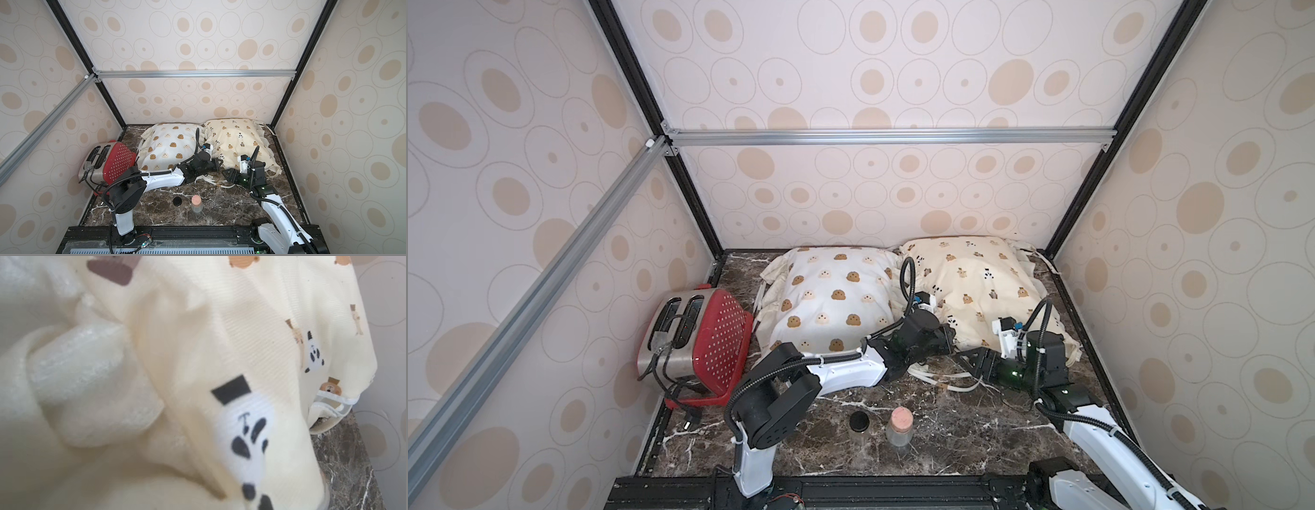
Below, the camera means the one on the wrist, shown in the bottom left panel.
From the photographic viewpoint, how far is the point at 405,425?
0.462m

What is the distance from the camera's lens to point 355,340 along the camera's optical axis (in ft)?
1.016

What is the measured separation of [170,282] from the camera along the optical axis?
10.9 cm

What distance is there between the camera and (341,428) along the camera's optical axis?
1.377ft

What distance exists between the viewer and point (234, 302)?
128 millimetres

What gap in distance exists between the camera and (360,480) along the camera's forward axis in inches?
16.48

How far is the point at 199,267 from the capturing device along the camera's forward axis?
0.122 meters

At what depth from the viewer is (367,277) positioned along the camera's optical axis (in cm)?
46.2

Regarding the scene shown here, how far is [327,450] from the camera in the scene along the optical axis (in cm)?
38.4

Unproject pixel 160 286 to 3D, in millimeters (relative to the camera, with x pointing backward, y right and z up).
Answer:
(-109, -15, 34)
